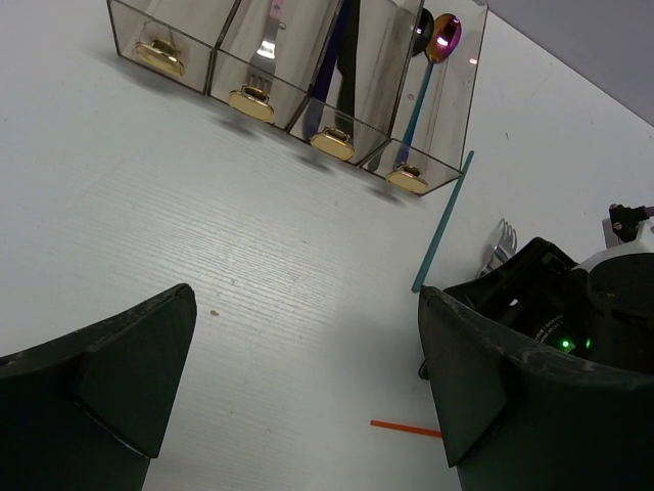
Input: does the teal chopstick at (439, 232) fall within 400 mm of gripper tips
Output: yes
Input: My fingers vs the red chopstick at (395, 427): how far apart, left to right, in millimetres?
Output: I'd say 75 mm to the right.
Input: Give the depth of the red chopstick at (395, 427) relative to the camera. Give it in millimetres.
Output: Looks like 365 mm.
